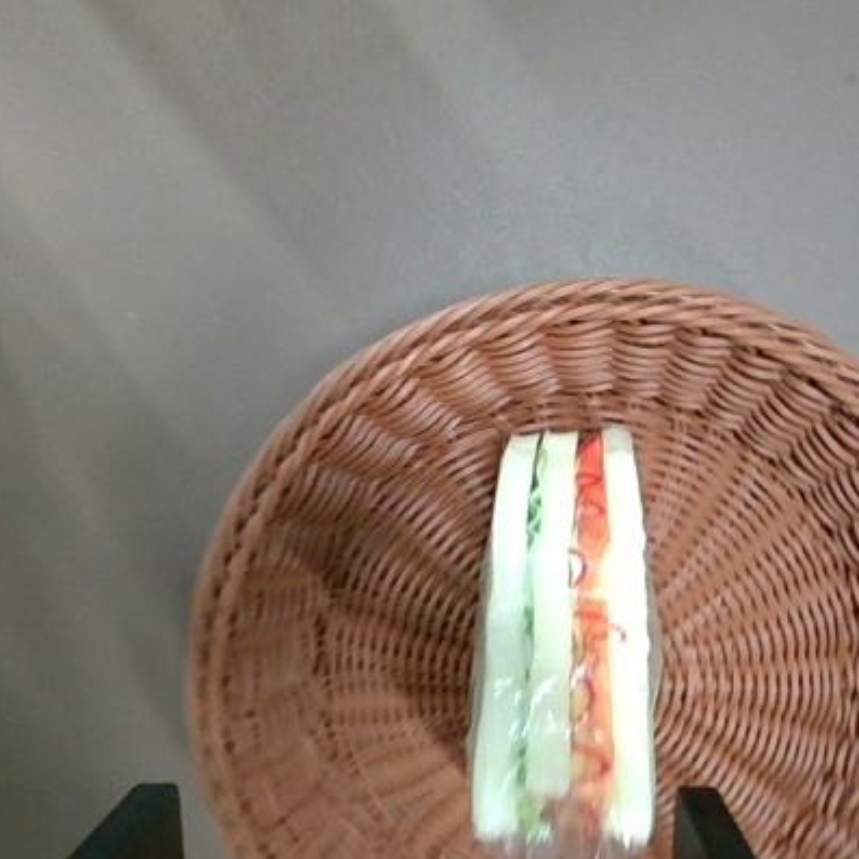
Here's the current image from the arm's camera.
Sorting detections by x ascending, would the reddish-brown wicker basket at 838,628 come after or before an object sitting exactly at the image centre?
(A) after
(B) before
A
For someone being photographed and looking back at this camera, is the sandwich at 561,637 on their left or right?
(A) right
(B) left
B
